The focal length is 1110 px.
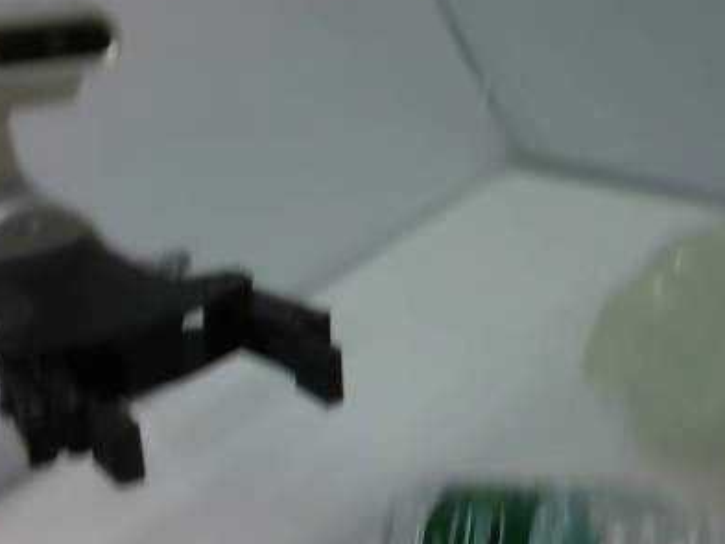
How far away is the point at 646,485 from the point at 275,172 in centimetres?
46.0

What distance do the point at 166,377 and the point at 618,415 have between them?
26.1 centimetres

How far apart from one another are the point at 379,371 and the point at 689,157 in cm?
25.4

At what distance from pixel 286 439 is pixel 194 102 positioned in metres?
0.282

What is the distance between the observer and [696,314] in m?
0.568

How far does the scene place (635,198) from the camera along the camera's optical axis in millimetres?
783

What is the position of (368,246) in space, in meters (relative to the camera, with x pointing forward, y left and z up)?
(0.943, -0.005, 0.022)

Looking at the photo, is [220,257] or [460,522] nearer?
[460,522]

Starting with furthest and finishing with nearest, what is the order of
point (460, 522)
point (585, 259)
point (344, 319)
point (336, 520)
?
point (344, 319) → point (585, 259) → point (336, 520) → point (460, 522)

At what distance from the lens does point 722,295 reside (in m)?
0.577

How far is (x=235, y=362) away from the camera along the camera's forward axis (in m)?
0.863

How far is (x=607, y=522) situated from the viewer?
43.2 cm

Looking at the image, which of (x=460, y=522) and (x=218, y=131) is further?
(x=218, y=131)

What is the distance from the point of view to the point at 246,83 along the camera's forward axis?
0.865 m

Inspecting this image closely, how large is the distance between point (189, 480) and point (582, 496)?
1.156ft

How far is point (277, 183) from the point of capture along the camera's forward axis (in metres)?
0.895

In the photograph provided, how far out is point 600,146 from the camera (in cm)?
84.9

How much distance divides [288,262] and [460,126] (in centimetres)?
18.9

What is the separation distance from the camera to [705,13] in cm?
63.2

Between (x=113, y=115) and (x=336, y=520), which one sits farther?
(x=113, y=115)

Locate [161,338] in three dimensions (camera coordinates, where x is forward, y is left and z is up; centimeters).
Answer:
(40.5, 7.2, -2.4)

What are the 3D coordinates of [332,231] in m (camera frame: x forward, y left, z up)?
(0.926, 0.025, 0.034)

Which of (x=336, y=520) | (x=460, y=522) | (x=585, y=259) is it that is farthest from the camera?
(x=585, y=259)
